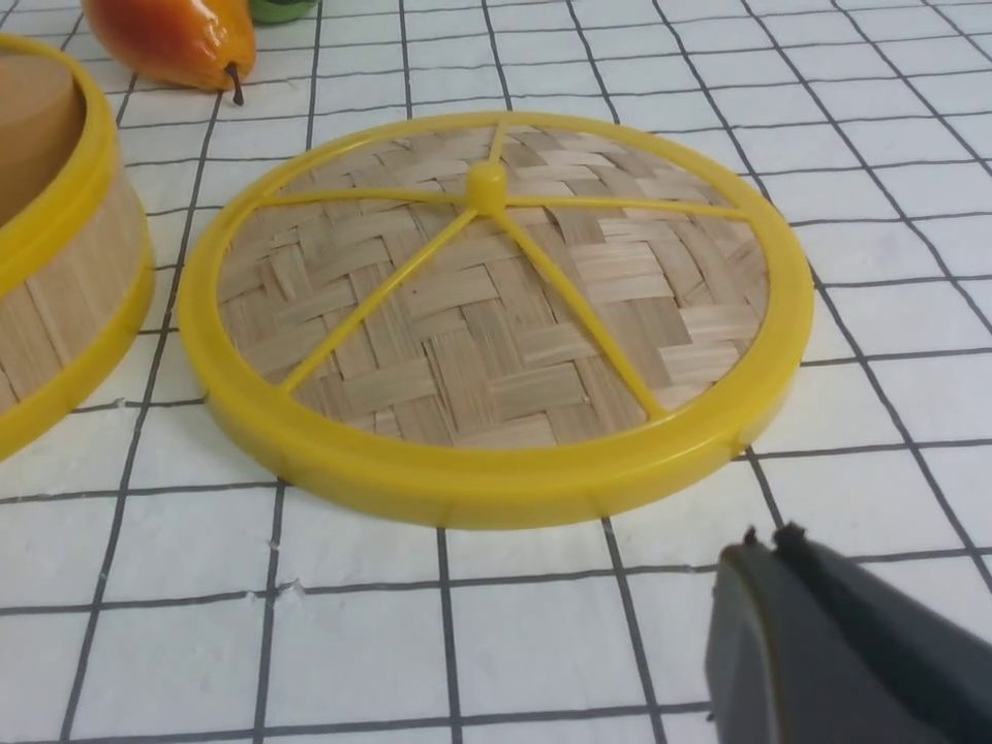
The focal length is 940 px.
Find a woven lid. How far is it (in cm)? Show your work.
Pixel: (495, 311)
Edge pixels: (178, 320), (811, 320)
Span in pixels = 811 - 178 = 633 px
True span ≈ 20.7 cm
Depth = focal length · true span / span in pixels = 940 · 20.7 / 633 = 30.7 cm
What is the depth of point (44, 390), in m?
0.302
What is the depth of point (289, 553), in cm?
26.4
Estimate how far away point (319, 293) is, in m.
0.309
